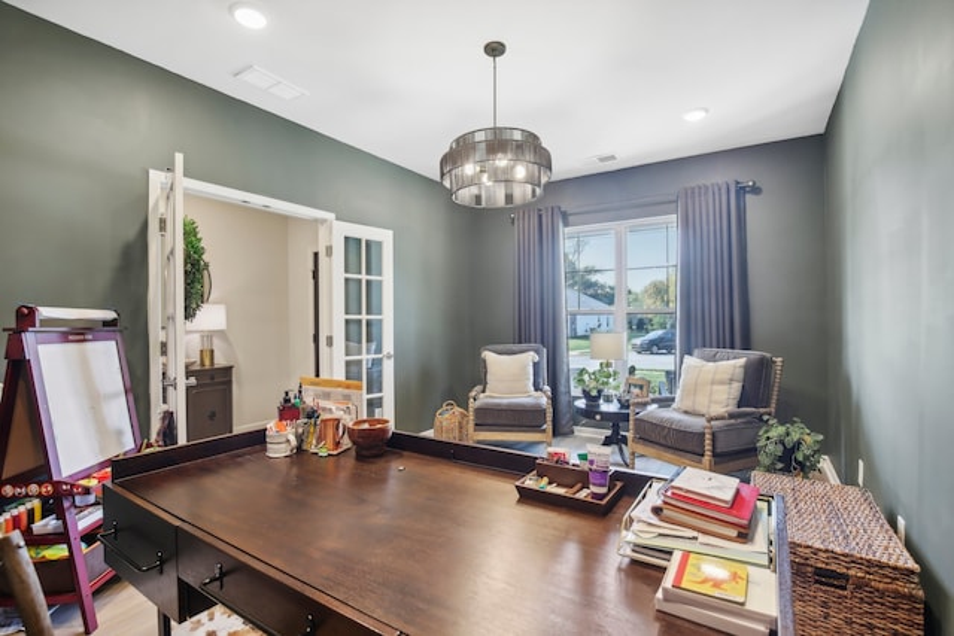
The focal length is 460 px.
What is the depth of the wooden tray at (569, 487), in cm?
126.2
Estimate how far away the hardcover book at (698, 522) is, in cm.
95.9
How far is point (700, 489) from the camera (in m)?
1.034
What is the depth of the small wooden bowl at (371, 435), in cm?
164.6
